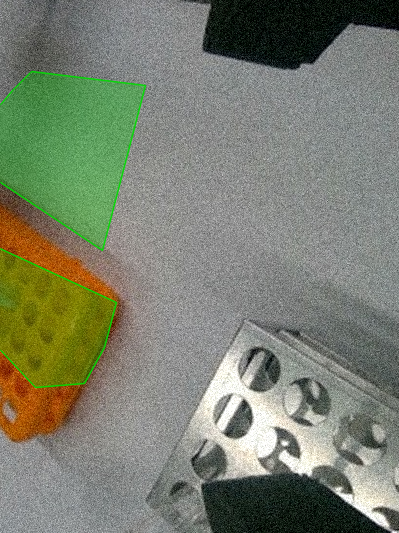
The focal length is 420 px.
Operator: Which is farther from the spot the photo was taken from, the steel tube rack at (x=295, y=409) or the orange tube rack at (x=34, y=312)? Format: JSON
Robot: {"value": "orange tube rack"}
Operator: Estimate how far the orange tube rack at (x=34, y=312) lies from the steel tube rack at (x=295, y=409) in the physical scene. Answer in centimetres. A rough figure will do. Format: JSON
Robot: {"value_cm": 21}
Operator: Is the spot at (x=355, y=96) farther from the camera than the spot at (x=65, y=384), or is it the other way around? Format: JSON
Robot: {"value": "spot at (x=65, y=384)"}
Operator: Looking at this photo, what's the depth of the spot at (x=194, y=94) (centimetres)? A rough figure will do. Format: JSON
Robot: {"value_cm": 31}
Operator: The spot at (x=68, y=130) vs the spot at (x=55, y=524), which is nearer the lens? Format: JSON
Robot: {"value": "spot at (x=55, y=524)"}
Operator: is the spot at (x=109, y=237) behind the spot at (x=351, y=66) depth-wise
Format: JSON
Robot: {"value": true}
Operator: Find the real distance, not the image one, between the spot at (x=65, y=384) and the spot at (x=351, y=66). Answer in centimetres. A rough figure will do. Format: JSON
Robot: {"value_cm": 28}
